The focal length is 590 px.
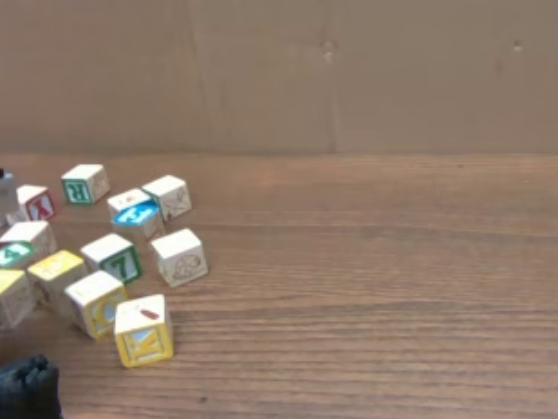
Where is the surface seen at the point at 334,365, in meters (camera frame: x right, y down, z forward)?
(0.036, 0.095, 0.363)

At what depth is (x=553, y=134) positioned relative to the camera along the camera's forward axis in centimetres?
56.1

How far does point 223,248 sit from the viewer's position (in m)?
0.51

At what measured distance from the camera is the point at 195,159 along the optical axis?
696 millimetres

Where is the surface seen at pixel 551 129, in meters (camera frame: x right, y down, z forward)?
(0.277, -0.081, 0.560)

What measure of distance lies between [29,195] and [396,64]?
1.232ft

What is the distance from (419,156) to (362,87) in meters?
0.10

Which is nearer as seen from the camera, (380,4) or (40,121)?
(380,4)

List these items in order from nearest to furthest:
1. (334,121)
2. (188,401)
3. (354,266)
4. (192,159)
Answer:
(188,401) < (354,266) < (334,121) < (192,159)

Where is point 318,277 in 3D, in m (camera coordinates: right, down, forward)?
(0.032, 0.051, 0.449)

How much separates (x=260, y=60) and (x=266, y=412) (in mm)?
400

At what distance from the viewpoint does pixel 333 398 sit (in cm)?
34.1

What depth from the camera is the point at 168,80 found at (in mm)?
683

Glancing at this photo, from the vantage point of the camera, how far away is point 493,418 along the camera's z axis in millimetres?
306

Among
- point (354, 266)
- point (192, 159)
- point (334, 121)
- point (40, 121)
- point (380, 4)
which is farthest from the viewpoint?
point (40, 121)

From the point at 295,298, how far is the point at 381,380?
0.10m

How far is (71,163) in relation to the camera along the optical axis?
0.74m

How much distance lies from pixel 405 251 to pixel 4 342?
29.4cm

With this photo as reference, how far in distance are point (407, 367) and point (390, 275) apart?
0.10 metres

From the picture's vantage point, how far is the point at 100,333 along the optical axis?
427 millimetres

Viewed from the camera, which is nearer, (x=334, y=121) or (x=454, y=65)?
(x=454, y=65)

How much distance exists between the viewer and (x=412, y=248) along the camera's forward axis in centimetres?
46.3

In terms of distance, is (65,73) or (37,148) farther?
(37,148)
